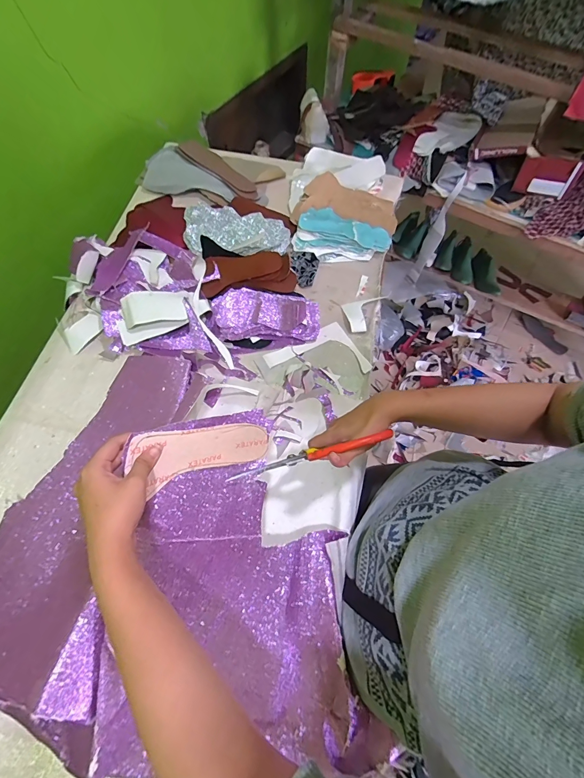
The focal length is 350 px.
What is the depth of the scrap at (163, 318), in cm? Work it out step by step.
Endpoints: (119, 335), (208, 304)
Real size: about 17.1 cm
Apparent size = sqrt((208 - 119)^2 + (335 - 304)^2) = 94 px
Depth = focal length * real size / apparent size = 350 * 17.1 / 94 = 63.7 cm
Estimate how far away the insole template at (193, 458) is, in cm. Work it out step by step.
Endpoints: (124, 475), (261, 427)
Real size: about 16.7 cm
Apparent size = sqrt((261 - 124)^2 + (475 - 427)^2) = 145 px
Depth = focal length * real size / apparent size = 350 * 16.7 / 145 = 40.3 cm
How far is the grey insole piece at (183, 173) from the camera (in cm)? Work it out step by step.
Endpoints: (142, 184), (235, 195)
Real size: about 22.0 cm
Apparent size = sqrt((235 - 142)^2 + (195 - 184)^2) = 94 px
Depth = focal length * real size / apparent size = 350 * 22.0 / 94 = 81.9 cm
